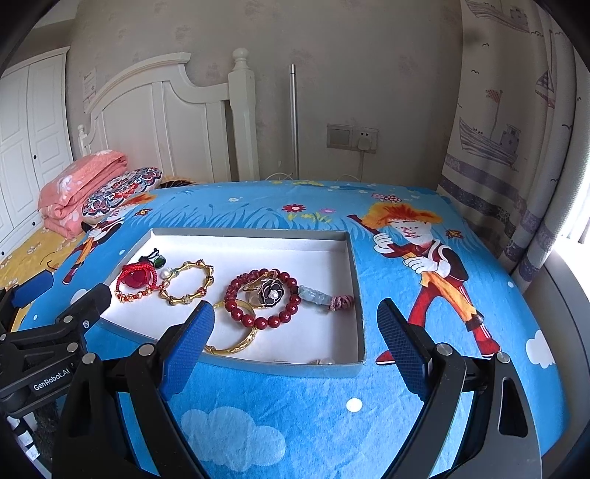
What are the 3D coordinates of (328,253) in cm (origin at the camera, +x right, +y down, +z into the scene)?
(4.1, 1.2, 29.2)

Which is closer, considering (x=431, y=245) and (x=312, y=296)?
(x=312, y=296)

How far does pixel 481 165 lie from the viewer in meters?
0.357

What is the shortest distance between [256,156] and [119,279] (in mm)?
707

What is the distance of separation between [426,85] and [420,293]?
2.352 ft

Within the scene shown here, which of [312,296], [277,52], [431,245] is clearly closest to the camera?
[312,296]

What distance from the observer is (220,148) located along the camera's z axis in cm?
82.3

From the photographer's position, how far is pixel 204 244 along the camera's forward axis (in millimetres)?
302

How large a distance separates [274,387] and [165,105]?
3.630ft

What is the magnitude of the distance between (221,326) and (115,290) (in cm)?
16.3

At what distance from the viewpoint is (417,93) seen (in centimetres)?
55.8

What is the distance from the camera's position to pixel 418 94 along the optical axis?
0.561 meters

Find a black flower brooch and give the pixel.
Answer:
(272, 290)

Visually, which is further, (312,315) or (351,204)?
(351,204)

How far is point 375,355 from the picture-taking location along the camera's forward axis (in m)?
0.178

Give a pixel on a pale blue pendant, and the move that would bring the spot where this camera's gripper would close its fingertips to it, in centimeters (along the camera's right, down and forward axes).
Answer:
(313, 295), offset (1.6, 1.3, 8.6)

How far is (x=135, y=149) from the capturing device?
3.046ft

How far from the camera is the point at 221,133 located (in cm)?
78.3

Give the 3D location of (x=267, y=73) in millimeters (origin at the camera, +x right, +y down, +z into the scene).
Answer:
(-104, -616, 653)

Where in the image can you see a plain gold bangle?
[232,343]
